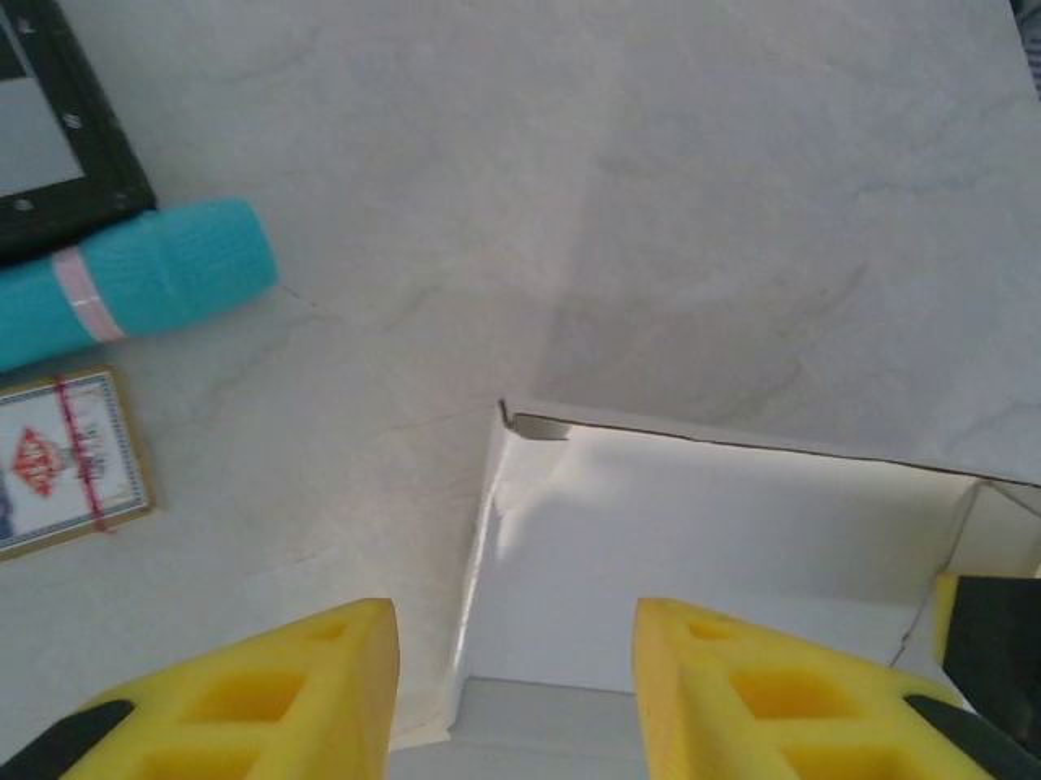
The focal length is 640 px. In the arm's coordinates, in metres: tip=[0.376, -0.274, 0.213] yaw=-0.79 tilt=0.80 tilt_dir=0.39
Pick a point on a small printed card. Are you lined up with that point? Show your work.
Small printed card: pixel (62, 491)
Where the gripper would land, going straight down: (348, 592)
Offset right in the image ≈ -0.103 m
Offset up in the image ≈ 0.036 m
Image right, in the arm's axes = (cos(yaw), sin(yaw)) = (cos(-0.79), sin(-0.79)) = (0.704, -0.710)
Image up, in the arm's axes = (-sin(yaw), cos(yaw)) = (0.710, 0.704)
Move = offset right × image right + offset up × image up = -0.103 × (0.704, -0.710) + 0.036 × (0.710, 0.704) = (-0.047, 0.098) m
Goal = tip + move = (0.376, -0.274) + (-0.047, 0.098) = (0.329, -0.176) m
Distance to move = √((-0.047)² + 0.098²) = 0.109 m
Lined up (within 0.02 m)? 0.109 ≥ 0.02, so no
